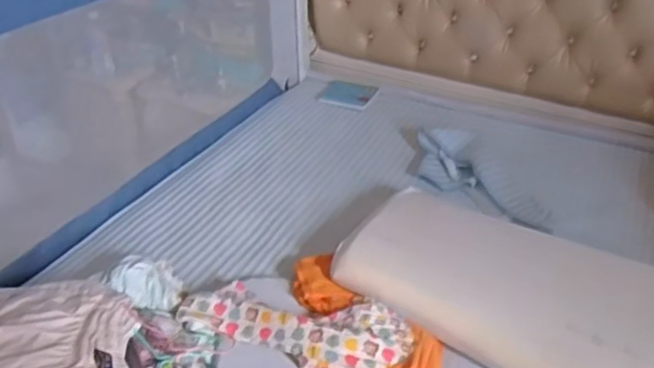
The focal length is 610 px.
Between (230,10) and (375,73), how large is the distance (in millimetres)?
521

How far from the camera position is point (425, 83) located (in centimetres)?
199.0

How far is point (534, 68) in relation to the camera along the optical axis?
1824mm

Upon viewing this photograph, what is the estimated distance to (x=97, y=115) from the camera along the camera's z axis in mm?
2180

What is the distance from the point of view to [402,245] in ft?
4.145

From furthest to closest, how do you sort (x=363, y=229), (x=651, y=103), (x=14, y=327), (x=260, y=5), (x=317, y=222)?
(x=260, y=5), (x=651, y=103), (x=317, y=222), (x=363, y=229), (x=14, y=327)

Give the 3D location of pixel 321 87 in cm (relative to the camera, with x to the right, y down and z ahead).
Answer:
(-1.7, -32.4, 203.2)

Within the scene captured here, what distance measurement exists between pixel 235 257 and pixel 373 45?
961mm

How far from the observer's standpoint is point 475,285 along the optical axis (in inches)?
48.05

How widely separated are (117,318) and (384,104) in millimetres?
1116

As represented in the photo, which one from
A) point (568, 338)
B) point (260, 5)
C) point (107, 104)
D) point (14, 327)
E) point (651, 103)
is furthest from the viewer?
point (107, 104)

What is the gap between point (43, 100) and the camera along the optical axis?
2115 millimetres

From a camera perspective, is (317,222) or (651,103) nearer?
(317,222)

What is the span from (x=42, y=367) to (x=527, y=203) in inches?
43.33

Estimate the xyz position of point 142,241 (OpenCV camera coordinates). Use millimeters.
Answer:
(-421, 130, 1434)

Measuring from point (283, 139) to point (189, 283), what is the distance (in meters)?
0.634

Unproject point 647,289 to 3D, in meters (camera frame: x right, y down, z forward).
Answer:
(0.601, 0.196, 1.117)

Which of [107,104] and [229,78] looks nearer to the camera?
[229,78]

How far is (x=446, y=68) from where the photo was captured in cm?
196.0

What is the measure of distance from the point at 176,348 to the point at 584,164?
1.158 metres

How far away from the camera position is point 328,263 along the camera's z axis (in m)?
1.314

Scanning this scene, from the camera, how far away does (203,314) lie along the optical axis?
1142 mm

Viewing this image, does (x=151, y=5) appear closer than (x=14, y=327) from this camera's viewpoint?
No
